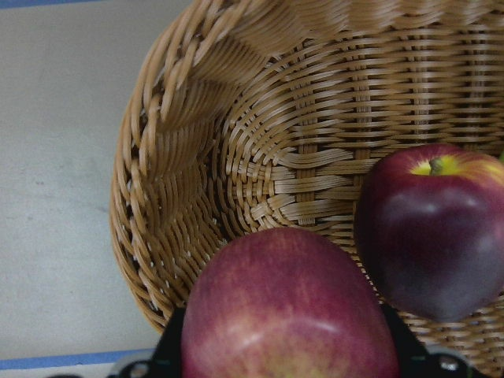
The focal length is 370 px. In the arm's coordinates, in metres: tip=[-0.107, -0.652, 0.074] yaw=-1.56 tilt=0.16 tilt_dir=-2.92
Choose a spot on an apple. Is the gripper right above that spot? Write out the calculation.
Apple: at (282, 305)
Spot straight below the gripper: (268, 248)
Offset right in the picture: about -0.003 m
Offset up in the picture: about 0.027 m, after correcting for the viewing angle (in raw pixels, the point is below the landing spot)
Picture right, in the arm's axes = (cos(yaw), sin(yaw)) = (cos(-1.56), sin(-1.56)) = (0.011, -1.000)
Picture up, in the arm's axes = (-sin(yaw), cos(yaw)) = (1.000, 0.011)
Move = offset right * picture right + offset up * picture up = -0.003 * (0.011, -1.000) + 0.027 * (1.000, 0.011) = (0.027, 0.003) m
Target = tip + move = (-0.107, -0.652) + (0.027, 0.003) = (-0.080, -0.649) m
Length of the move = sqrt(0.027^2 + 0.003^2) = 0.027 m
Lined up (within 0.02 m)? 0.027 >= 0.02, so no
